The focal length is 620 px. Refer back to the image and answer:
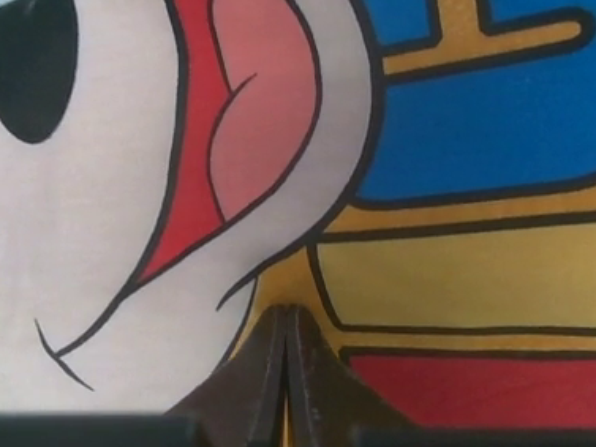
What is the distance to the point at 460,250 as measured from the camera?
12.7 cm

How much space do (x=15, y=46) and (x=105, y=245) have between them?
0.054m

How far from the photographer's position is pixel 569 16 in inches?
4.31

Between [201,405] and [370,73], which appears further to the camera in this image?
[370,73]

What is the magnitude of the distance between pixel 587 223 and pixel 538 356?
0.030 meters

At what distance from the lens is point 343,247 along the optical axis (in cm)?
13.5

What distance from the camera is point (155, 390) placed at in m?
0.164

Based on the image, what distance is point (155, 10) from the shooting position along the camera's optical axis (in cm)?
13.6

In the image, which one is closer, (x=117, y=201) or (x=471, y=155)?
(x=471, y=155)

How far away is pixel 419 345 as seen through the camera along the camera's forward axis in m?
0.135

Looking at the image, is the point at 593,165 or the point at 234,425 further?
the point at 593,165

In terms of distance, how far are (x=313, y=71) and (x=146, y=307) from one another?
74mm

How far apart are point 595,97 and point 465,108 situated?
0.074ft

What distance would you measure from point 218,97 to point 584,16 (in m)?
0.073

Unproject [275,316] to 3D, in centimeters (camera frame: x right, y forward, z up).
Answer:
(-0.5, 13.2, -2.0)

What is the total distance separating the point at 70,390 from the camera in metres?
0.175

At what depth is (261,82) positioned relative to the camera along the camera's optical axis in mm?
132

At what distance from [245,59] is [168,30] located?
0.064 feet

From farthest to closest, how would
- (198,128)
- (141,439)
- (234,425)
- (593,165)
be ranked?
(198,128)
(593,165)
(234,425)
(141,439)

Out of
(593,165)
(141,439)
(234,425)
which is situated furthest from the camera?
(593,165)

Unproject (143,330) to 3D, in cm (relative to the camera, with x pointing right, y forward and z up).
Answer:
(-4.1, 16.0, -2.8)

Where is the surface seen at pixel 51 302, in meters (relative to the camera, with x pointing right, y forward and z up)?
(-0.069, 0.169, -0.022)

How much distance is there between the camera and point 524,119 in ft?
0.381
